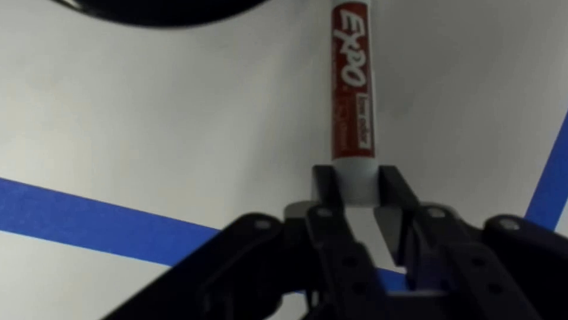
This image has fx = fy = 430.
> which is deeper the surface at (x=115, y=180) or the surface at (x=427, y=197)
the surface at (x=427, y=197)
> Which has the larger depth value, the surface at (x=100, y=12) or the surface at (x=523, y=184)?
the surface at (x=523, y=184)
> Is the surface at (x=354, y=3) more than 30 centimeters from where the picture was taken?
no
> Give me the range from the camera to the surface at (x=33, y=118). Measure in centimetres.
17.8 centimeters
